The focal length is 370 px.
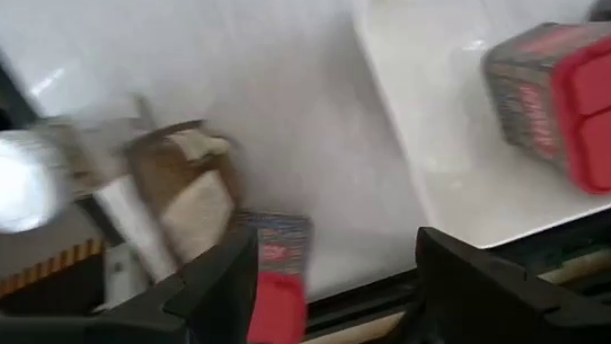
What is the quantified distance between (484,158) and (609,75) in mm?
102

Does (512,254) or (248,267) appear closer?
(248,267)

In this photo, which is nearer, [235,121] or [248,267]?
[248,267]

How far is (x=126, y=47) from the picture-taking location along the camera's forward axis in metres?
0.236

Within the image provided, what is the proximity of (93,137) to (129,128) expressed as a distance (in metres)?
0.036

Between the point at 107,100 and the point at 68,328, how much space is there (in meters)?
0.252

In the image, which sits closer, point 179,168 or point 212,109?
point 179,168

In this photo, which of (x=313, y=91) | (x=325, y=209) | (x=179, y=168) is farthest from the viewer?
(x=325, y=209)

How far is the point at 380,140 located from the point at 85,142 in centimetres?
17.0

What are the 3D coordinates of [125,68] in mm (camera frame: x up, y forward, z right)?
(68, 241, -118)

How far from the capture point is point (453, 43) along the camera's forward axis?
22.0 cm

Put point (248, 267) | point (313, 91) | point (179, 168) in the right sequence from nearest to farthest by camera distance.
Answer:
point (248, 267) < point (179, 168) < point (313, 91)

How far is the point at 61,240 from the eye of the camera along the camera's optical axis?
30.2 centimetres

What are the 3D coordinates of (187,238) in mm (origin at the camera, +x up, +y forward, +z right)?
(-35, 191, -62)

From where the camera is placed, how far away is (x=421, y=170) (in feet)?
0.814

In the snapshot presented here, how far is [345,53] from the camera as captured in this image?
22.7 cm

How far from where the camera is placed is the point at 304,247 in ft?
0.757

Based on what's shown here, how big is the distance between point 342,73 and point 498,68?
8.9 centimetres

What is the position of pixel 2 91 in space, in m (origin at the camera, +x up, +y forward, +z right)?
(0.054, 0.247, -0.206)

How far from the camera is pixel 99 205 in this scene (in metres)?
0.282

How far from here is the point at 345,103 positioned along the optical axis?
0.237 meters

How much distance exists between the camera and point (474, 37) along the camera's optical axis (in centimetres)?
21.8

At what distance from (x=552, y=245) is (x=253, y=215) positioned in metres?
0.205
